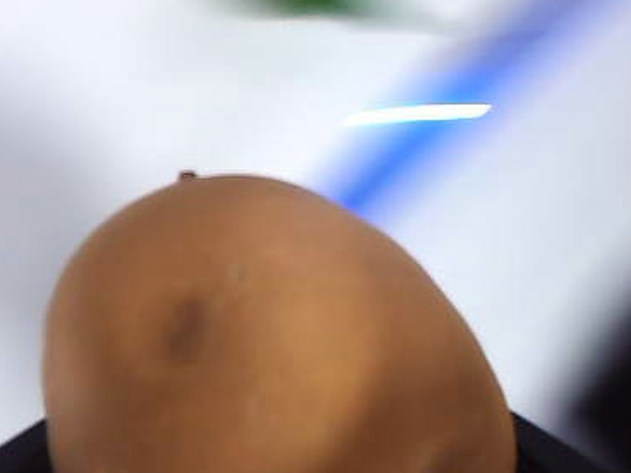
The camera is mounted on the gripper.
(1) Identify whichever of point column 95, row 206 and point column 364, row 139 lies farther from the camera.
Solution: point column 364, row 139
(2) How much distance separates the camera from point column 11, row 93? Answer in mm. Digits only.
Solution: 191
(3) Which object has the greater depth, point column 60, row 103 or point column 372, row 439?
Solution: point column 60, row 103
